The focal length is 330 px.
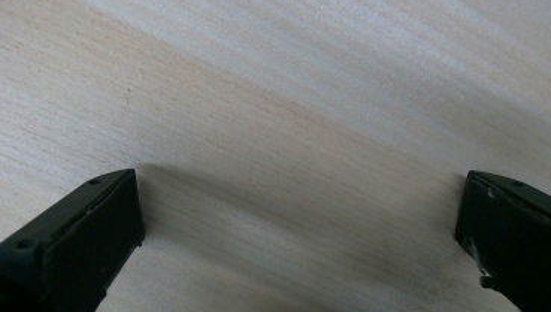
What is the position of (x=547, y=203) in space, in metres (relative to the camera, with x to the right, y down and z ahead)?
(0.055, 0.010, 0.067)

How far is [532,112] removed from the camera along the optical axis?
0.095m

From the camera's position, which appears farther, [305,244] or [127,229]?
[305,244]

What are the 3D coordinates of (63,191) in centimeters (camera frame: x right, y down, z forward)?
(-6.4, 1.1, 9.5)

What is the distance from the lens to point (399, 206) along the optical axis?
0.097 m

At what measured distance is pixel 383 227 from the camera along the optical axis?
3.86 inches

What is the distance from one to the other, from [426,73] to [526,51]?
0.029 meters

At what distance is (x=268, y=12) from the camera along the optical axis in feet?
0.296

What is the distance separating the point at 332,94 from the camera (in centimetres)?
9.3

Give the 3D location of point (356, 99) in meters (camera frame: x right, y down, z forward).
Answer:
(0.023, -0.016, 0.093)

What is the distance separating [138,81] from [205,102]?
0.020 metres

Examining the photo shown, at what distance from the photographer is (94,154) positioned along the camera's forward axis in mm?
94

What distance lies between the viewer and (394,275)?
10.0 cm

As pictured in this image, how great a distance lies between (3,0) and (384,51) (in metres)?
0.107

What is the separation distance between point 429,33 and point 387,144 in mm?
33

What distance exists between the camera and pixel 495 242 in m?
0.074

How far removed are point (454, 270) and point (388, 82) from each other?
0.061m

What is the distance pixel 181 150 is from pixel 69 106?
0.113 ft

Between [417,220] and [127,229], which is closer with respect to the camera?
[127,229]

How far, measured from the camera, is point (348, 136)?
95 mm
